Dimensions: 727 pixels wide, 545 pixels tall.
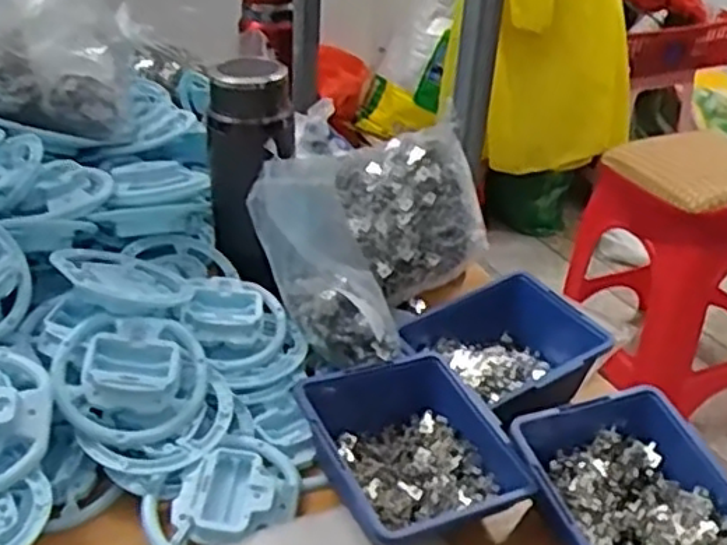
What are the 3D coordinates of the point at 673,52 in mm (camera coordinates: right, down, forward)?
(823, -586, 2159)

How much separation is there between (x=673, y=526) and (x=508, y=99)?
1605 mm

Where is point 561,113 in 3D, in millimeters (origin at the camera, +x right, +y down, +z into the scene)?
(496, -398, 2043)

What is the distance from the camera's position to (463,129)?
72.0cm

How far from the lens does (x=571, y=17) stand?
1.919m

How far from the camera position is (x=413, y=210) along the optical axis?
690 millimetres

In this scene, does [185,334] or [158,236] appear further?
[158,236]

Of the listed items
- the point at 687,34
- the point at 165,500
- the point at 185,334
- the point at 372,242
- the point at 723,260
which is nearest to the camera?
the point at 165,500

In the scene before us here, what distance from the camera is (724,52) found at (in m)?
2.196

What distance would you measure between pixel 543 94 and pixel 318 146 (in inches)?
47.18

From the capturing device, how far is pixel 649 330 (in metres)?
1.558

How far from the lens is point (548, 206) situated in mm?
2286

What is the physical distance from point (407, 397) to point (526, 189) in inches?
66.15

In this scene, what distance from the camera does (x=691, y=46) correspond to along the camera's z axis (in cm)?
214.6

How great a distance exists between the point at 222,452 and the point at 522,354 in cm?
27.6

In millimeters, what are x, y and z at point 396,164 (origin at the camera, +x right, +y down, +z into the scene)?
(28, -93, 703)

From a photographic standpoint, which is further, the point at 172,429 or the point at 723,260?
the point at 723,260

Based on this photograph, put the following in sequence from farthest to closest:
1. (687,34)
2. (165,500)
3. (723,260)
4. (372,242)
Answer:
(687,34), (723,260), (372,242), (165,500)

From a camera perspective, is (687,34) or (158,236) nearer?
(158,236)

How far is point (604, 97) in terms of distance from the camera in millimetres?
2048

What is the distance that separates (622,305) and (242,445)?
1.664 meters

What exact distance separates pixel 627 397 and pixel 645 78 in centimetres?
182.9

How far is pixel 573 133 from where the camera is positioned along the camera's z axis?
6.824 feet
